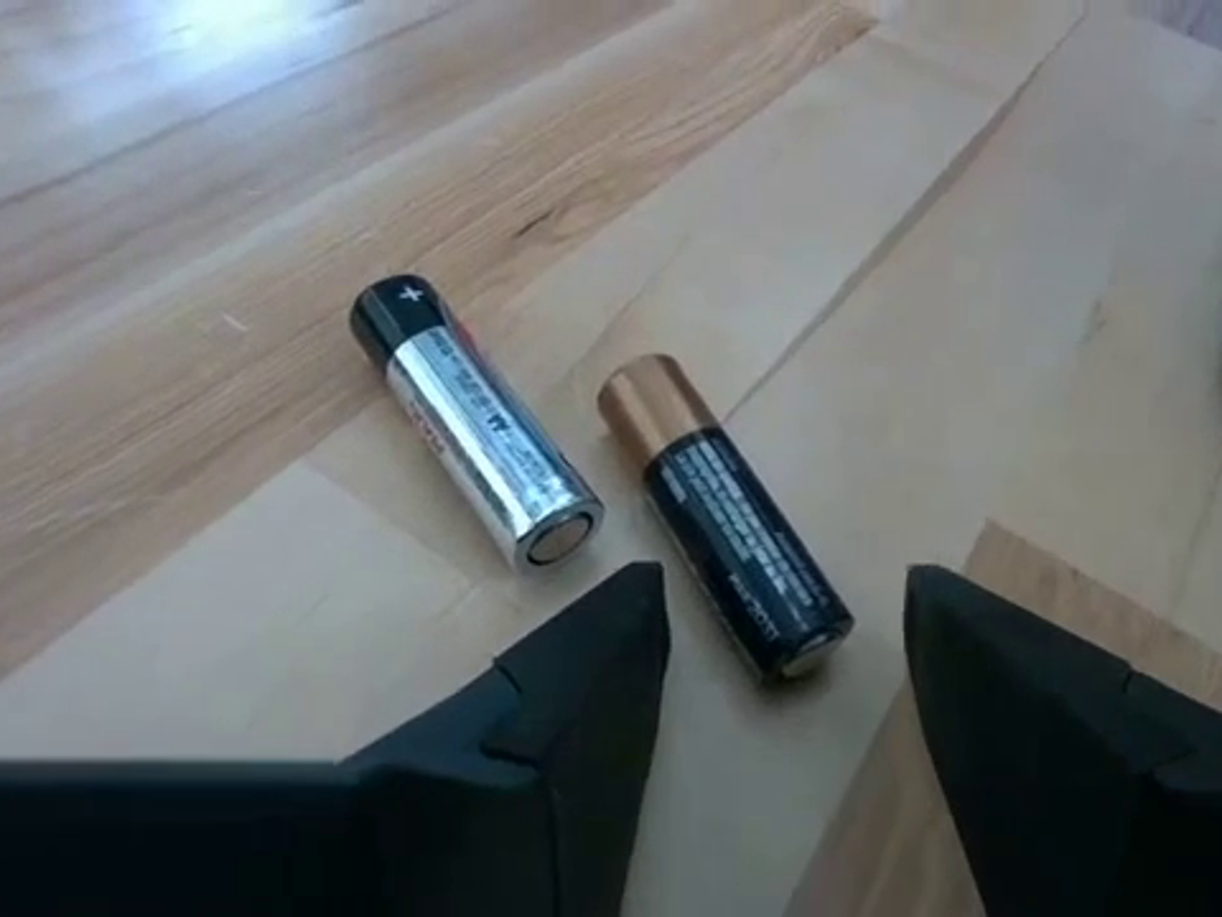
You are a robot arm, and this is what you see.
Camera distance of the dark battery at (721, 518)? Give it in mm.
107 mm.
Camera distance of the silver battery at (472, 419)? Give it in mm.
110 mm.
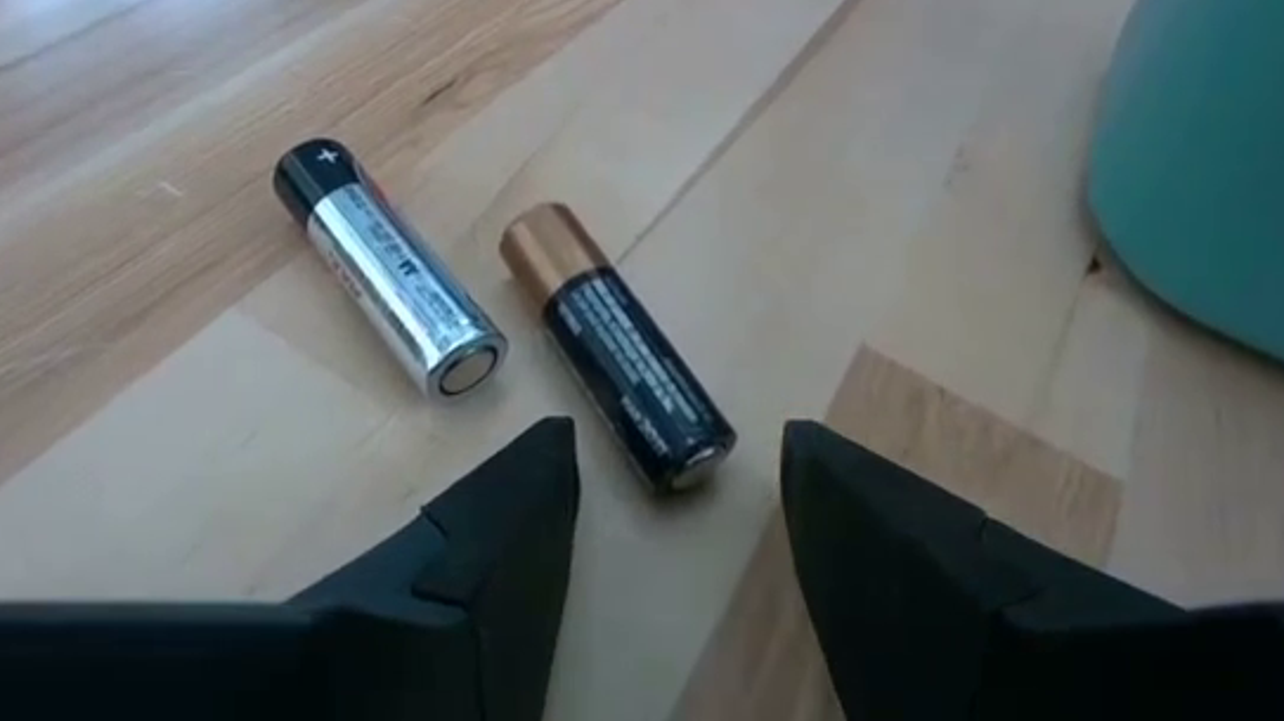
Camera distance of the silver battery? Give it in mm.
112 mm.
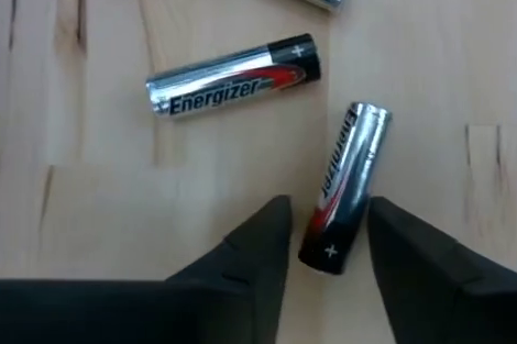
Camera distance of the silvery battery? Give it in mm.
97 mm.
